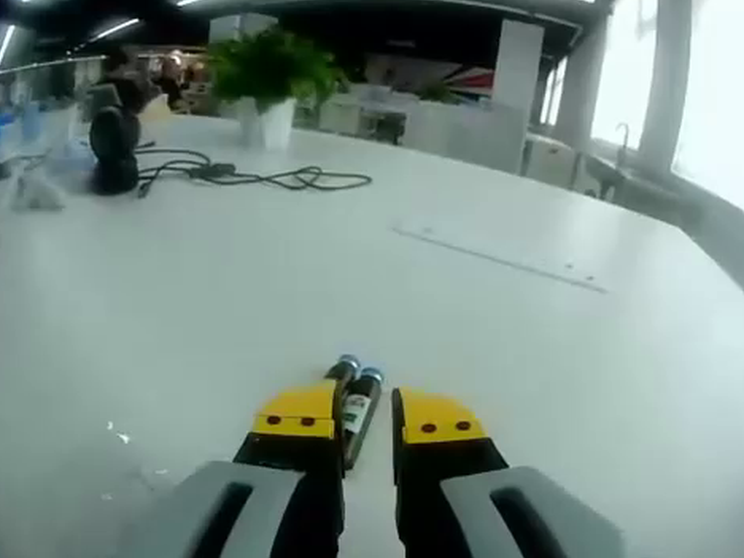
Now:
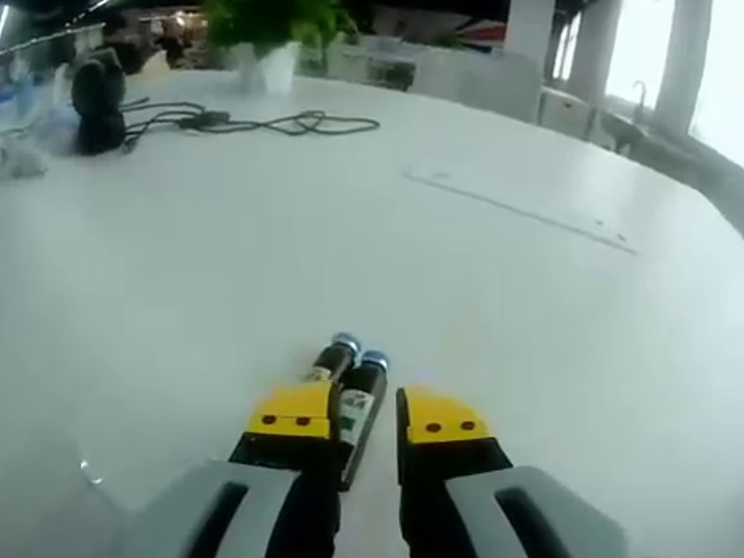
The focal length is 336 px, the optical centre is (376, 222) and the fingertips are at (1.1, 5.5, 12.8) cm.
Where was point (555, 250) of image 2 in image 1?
[539, 296]
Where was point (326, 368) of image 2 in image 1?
[333, 378]
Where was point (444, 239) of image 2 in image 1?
[430, 285]
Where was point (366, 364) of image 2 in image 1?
[364, 378]
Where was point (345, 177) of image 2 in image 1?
[342, 230]
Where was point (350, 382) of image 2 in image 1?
[354, 389]
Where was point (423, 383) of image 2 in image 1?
[417, 387]
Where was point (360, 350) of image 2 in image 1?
[359, 367]
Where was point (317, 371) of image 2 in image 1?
[326, 381]
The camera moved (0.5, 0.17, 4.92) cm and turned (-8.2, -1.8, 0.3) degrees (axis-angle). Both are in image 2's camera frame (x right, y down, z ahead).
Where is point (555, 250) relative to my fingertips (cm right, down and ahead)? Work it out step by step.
In image 1: (539, 296)
Lens distortion: too large to triangulate
Estimated depth: about 27.7 cm
Right of the camera: about 16.5 cm
Down from the camera: about 2.6 cm
From the fingertips = (right, down, depth) - fingertips = (16.5, 2.6, 27.7) - (1.1, 5.5, 12.8) = (15.4, -2.9, 14.9) cm
If I closed now, would that point be between the fingertips? no
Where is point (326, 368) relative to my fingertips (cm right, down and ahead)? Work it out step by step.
In image 1: (333, 378)
Lens distortion: too large to triangulate
Estimated depth: about 13.9 cm
Right of the camera: about -2.2 cm
Down from the camera: about 6.5 cm
From the fingertips = (right, down, depth) - fingertips = (-2.2, 6.5, 13.9) - (1.1, 5.5, 12.8) = (-3.3, 1.0, 1.1) cm
If I closed now, would that point be between the fingertips? maybe
